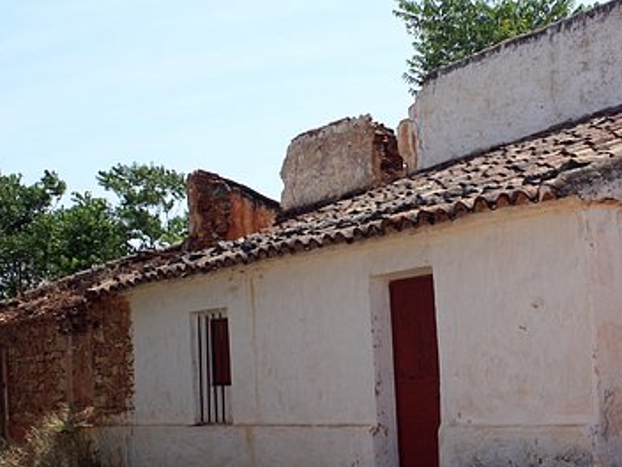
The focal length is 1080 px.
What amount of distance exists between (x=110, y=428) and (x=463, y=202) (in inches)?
321

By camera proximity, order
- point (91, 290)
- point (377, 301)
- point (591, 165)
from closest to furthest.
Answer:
1. point (591, 165)
2. point (377, 301)
3. point (91, 290)

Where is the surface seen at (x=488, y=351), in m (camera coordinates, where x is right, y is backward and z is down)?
(1.49, -9.00, 0.99)

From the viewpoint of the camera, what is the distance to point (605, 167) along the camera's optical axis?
26.8 feet

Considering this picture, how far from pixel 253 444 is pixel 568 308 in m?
4.90

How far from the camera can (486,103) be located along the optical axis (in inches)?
565

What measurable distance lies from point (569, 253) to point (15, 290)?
19.2 meters

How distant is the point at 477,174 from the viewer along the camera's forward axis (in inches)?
429

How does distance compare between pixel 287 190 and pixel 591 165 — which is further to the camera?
pixel 287 190

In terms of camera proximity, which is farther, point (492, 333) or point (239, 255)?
point (239, 255)

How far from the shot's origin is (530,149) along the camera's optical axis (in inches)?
441

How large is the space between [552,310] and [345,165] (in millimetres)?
7570

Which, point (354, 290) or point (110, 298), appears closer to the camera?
point (354, 290)

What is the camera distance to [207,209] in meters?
16.9

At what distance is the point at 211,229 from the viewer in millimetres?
16891

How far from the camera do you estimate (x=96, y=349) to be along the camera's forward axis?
52.0ft

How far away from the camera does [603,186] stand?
26.7 feet

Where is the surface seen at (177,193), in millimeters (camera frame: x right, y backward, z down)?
(-3790, -31441, -1130)

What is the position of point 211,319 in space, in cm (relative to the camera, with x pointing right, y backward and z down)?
(-121, -1337, 105)

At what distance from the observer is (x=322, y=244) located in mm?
10429

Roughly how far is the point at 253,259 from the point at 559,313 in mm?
4020

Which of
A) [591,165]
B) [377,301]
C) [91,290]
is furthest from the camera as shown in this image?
[91,290]

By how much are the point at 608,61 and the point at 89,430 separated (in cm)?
863
